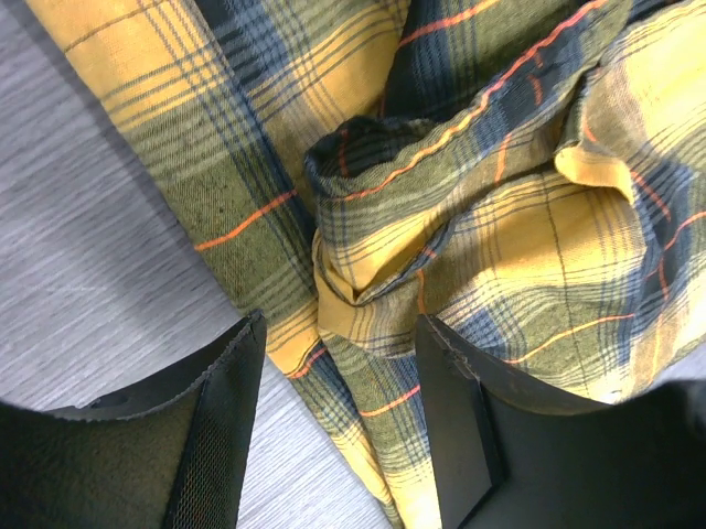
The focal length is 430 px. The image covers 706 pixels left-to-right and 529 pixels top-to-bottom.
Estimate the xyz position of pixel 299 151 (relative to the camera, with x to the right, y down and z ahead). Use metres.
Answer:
(-0.018, -0.038, 0.143)

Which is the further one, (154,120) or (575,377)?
(575,377)

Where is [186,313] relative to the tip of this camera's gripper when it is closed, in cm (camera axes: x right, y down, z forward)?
(-5.6, -0.2, 0.4)

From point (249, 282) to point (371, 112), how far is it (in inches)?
2.80

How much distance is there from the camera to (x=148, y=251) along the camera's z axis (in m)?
0.141

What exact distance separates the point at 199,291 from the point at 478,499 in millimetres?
111

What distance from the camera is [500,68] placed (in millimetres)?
138

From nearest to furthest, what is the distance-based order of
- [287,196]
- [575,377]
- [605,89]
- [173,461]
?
[173,461] < [287,196] < [605,89] < [575,377]

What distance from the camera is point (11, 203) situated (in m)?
0.122

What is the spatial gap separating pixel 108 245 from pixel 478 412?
0.393 ft

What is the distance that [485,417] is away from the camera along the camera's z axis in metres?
0.077

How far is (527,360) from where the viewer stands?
184 mm

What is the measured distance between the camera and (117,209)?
0.439 ft

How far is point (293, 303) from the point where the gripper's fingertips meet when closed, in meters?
0.021

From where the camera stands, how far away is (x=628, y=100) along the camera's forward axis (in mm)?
177

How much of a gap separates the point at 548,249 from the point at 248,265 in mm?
111

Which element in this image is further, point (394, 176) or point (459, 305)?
point (459, 305)

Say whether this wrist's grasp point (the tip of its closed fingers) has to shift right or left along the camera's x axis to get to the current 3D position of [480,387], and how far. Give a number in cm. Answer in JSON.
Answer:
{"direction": "right", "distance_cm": 2.8}

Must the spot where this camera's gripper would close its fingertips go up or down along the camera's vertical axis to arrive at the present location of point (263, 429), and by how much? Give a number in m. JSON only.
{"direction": "down", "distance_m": 0.050}

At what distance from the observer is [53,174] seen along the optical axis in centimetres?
12.4

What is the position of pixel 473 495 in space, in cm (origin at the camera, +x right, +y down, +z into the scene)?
(2.3, 4.5, 8.4)

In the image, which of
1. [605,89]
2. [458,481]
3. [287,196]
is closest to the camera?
[458,481]

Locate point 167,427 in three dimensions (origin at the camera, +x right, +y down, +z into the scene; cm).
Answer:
(-2.9, 2.5, 6.6)

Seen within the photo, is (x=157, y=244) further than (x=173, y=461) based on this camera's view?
Yes

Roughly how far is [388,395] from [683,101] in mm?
183

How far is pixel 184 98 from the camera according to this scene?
12.3cm

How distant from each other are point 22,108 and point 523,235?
16.5cm
